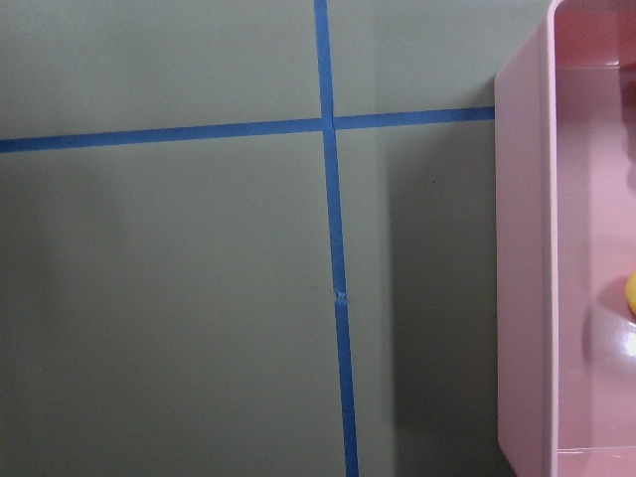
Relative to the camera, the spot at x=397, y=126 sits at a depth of 36 cm.
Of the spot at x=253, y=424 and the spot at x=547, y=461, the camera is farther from the spot at x=253, y=424.
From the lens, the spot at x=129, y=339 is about 36 cm away.
